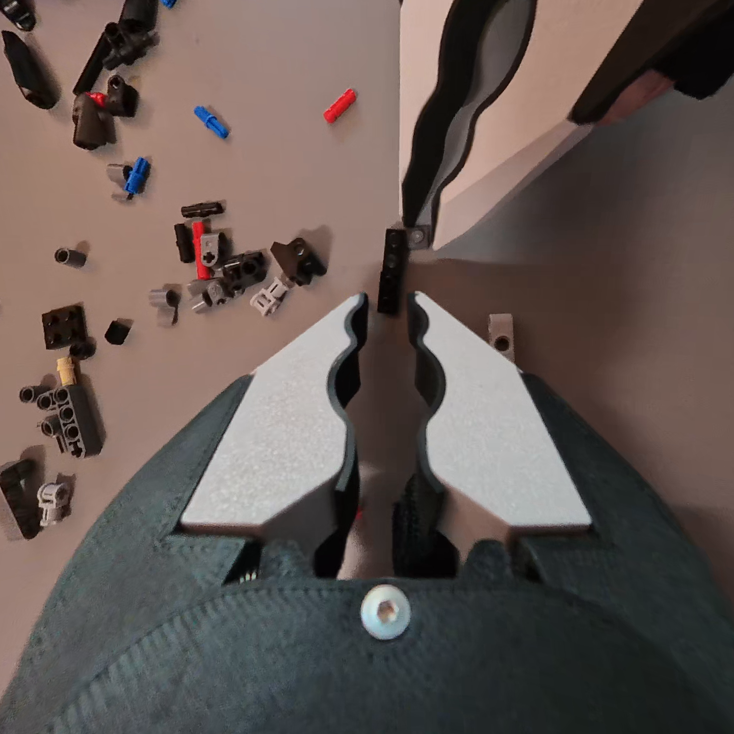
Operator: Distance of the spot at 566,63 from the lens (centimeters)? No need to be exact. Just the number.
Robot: 8
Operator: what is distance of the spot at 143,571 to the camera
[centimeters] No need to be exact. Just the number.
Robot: 6
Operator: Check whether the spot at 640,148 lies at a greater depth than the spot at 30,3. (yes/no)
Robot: No
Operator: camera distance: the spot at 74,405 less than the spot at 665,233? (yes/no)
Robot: No
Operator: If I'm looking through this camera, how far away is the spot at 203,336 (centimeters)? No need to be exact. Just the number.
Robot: 17
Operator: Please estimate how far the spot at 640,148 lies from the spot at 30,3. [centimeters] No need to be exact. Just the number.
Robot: 28
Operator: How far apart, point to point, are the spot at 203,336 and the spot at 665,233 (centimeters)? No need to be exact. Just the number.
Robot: 19
